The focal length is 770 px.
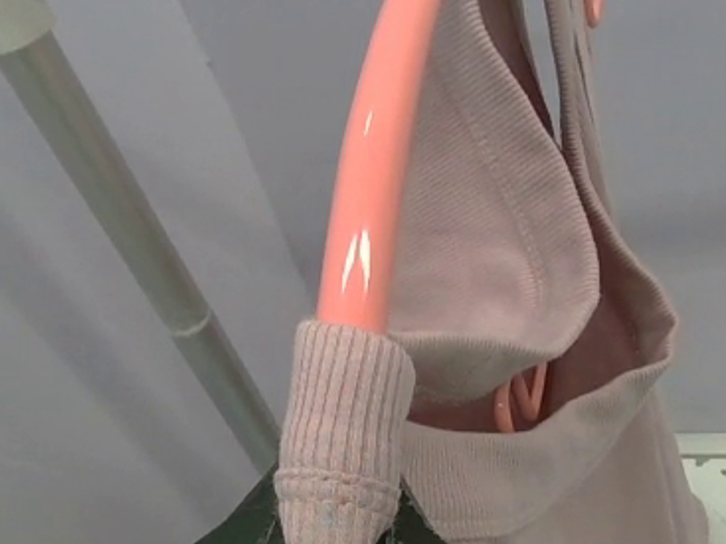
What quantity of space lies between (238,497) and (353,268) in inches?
16.67

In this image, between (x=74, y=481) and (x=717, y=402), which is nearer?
(x=74, y=481)

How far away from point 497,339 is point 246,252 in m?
0.385

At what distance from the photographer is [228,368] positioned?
356mm

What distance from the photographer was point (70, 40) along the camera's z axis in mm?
388

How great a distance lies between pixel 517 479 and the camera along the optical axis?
0.187 m

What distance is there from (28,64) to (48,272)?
0.136 metres

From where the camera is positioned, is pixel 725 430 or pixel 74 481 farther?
pixel 725 430

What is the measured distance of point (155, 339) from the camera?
43.3 centimetres

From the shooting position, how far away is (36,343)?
0.351 meters

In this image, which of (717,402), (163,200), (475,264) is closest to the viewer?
(475,264)

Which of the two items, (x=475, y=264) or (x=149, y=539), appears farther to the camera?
(x=149, y=539)

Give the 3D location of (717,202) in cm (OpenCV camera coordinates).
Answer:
(22.9, -4.4, 49.8)

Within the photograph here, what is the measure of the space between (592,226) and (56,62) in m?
0.177

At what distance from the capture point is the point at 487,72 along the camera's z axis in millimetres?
184

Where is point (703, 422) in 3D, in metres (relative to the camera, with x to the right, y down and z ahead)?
(0.292, 0.129, 0.642)

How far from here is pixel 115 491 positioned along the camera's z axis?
1.287 feet

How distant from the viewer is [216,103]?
50.8 centimetres

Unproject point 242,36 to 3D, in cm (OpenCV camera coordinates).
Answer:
(-7.3, -14.1, 48.3)

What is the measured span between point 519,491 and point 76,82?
0.195 m

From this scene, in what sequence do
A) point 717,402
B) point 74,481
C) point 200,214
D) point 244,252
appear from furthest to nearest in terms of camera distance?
point 717,402 → point 244,252 → point 200,214 → point 74,481

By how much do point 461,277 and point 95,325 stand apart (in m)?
0.262

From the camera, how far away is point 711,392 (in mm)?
618
